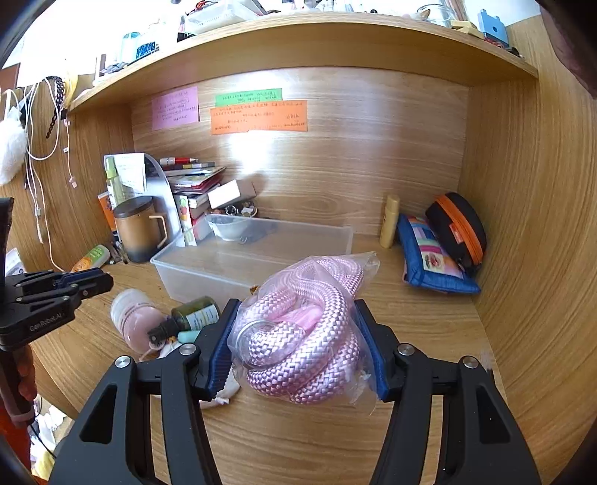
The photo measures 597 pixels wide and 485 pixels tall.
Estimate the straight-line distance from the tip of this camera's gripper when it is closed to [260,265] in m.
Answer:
0.266

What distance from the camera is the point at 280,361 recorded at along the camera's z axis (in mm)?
76

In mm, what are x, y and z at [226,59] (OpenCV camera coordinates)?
(-113, -310, 273)

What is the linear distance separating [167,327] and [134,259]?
0.256 meters

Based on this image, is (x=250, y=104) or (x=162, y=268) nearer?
(x=162, y=268)

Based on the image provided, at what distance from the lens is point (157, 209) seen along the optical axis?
40.9 cm

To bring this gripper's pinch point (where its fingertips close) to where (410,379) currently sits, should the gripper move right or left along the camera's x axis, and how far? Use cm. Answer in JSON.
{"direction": "right", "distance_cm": 3.5}

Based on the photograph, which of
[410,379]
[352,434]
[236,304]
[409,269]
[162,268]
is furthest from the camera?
[409,269]

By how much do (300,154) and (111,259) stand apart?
467 millimetres

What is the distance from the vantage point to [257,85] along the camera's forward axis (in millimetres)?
360

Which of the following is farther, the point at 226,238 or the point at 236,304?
the point at 226,238

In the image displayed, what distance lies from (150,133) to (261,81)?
0.315 meters

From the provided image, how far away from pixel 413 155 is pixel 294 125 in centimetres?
23.5

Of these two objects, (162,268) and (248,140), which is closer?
(162,268)

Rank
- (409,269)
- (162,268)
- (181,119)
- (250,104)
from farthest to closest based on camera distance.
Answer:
1. (181,119)
2. (250,104)
3. (409,269)
4. (162,268)

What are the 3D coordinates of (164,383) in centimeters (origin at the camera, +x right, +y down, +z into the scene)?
(-4.0, 4.1, 5.3)

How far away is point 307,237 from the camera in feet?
1.204

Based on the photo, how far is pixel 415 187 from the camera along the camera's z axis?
1.317 feet

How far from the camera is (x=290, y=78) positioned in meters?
0.344

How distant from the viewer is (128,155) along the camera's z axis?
0.313m

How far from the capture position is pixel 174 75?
0.988 ft

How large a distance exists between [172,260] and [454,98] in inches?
22.56

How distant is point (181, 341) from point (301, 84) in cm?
44.1

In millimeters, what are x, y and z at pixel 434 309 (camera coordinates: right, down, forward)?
(205, 90, 286)

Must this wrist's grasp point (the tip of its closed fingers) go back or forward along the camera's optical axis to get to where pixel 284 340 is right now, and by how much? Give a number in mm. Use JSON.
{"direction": "back", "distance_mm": 50}

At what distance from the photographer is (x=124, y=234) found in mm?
350

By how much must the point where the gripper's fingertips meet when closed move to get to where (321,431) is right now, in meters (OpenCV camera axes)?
(0.023, 0.132, 0.032)
